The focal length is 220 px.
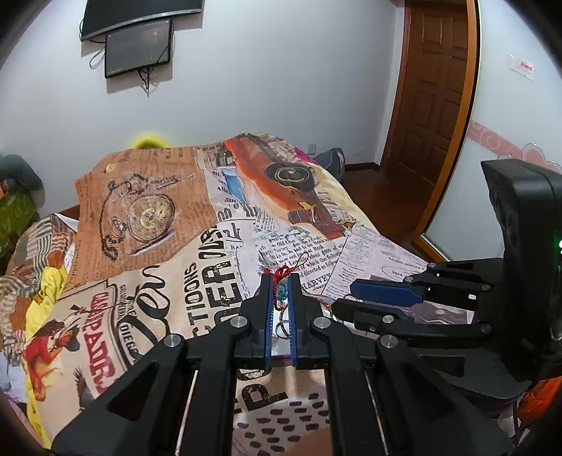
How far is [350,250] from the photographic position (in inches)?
12.59

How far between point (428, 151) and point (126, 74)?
223.1 centimetres

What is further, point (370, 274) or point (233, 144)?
point (233, 144)

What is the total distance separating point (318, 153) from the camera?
172.5 centimetres

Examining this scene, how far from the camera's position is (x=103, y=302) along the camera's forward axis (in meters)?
0.253

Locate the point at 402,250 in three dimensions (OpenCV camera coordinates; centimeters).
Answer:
(20.3, 4.1, 32.2)

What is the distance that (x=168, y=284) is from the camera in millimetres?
272

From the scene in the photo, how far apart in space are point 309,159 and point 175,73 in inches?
37.52

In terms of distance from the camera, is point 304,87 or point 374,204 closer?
point 304,87

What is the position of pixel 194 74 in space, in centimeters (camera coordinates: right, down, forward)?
(-50.5, -87.1, 94.5)

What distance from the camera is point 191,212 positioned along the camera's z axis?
442mm

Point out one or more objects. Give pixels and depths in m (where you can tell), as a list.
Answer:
- wooden door (431, 88): 1.176 m
- teal bead (281, 291)
- screen (138, 47)

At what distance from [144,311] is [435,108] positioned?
80.81 inches

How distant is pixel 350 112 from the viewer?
158.4cm

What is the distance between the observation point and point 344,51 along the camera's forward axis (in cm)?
119.1

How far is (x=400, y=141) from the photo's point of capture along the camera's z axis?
1.684 m

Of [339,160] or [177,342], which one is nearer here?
[177,342]

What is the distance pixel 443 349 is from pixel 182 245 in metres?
0.427
